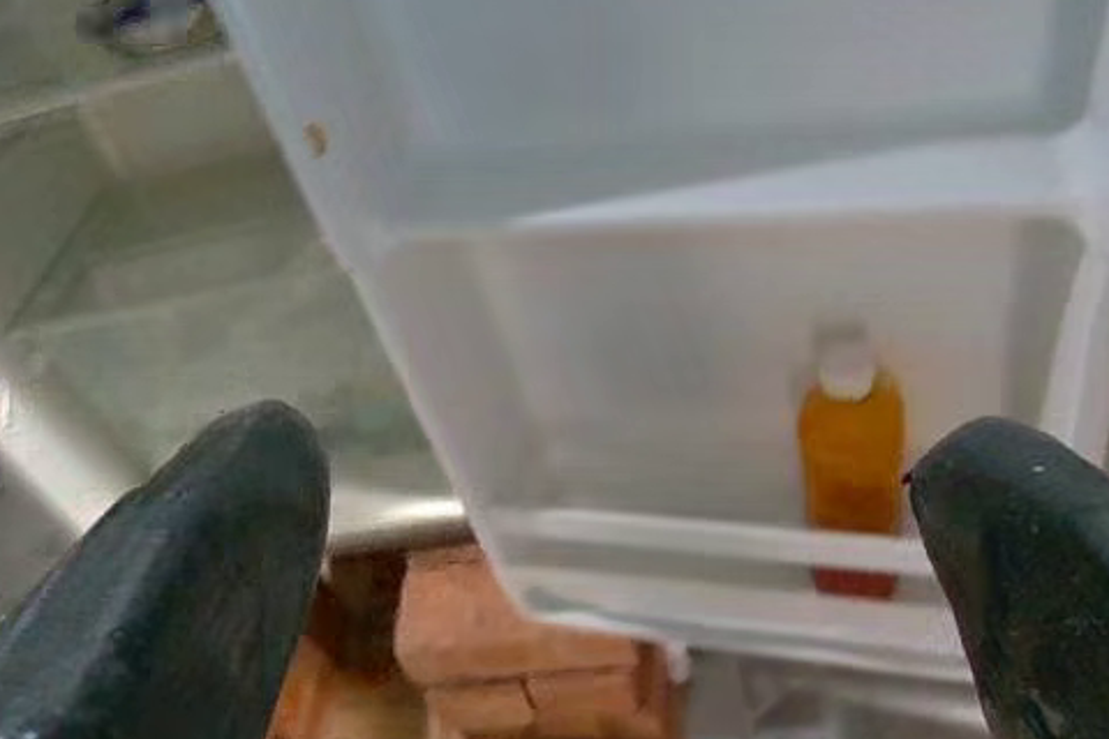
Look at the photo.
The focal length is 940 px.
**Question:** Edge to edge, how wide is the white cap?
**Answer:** 30 millimeters

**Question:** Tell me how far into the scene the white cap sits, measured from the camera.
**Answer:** 496 millimeters

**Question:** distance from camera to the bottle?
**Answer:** 515 millimeters

